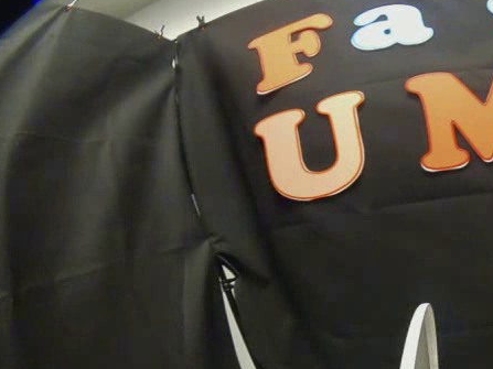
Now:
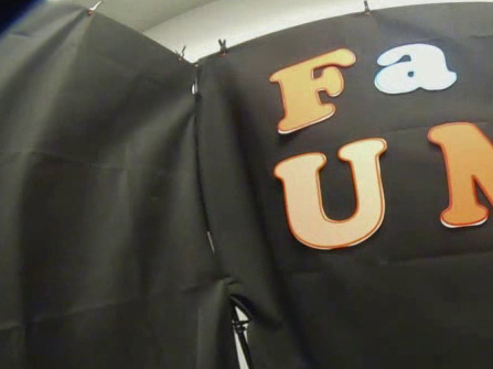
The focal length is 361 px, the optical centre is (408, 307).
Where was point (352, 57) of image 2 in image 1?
[328, 20]
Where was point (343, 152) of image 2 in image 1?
[321, 106]
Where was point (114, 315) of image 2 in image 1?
[100, 279]
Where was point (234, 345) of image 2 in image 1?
[222, 303]
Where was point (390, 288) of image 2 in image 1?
[374, 237]
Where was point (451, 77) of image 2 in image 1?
[428, 32]
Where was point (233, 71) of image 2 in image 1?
[212, 43]
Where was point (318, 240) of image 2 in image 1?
[299, 192]
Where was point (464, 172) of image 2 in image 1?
[443, 118]
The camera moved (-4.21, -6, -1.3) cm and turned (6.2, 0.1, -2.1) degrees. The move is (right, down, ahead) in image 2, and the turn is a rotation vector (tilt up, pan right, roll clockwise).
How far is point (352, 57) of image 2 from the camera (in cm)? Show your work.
Same point in image 1: (328, 20)
Lens distortion: too large to triangulate
Estimated depth ≈ 95.0 cm
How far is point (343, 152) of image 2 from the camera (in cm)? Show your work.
Same point in image 1: (321, 106)
Lens distortion: too large to triangulate
Estimated depth ≈ 98.6 cm
